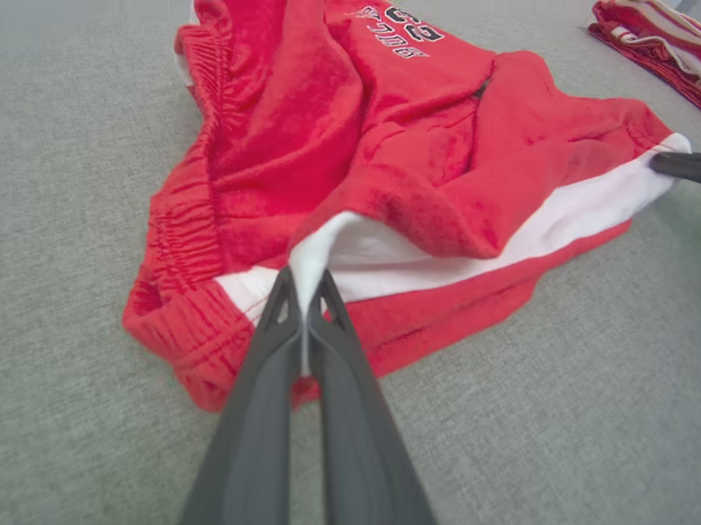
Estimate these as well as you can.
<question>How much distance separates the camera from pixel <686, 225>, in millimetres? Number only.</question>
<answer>219</answer>
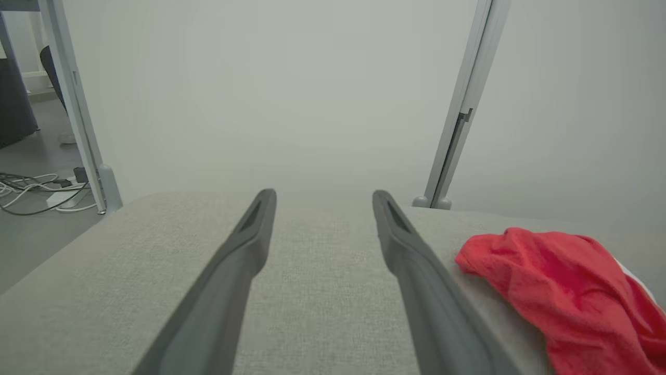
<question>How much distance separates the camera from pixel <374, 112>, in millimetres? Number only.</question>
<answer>665</answer>
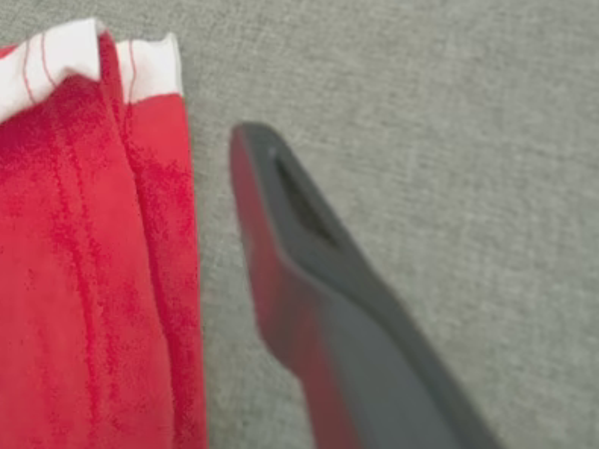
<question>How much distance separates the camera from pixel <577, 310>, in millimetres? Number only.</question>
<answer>167</answer>
